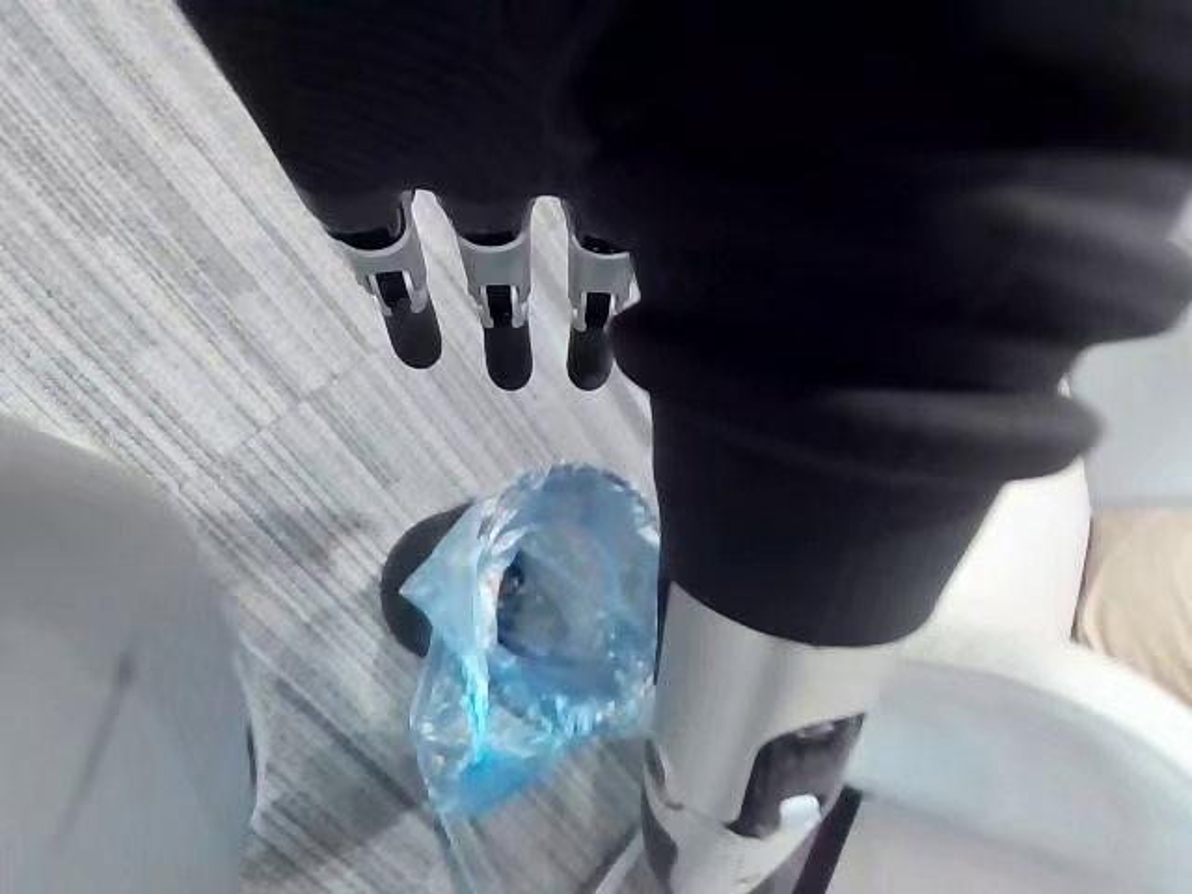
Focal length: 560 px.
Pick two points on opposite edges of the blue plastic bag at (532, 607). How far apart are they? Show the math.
True size ~ 21.6 cm
Edges: (525, 475), (541, 771)
Size in the image = sqrt((541 - 525)**2 + (771 - 475)**2) = 296 px
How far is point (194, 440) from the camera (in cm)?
52.2
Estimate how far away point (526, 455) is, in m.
0.732
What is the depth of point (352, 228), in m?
0.106
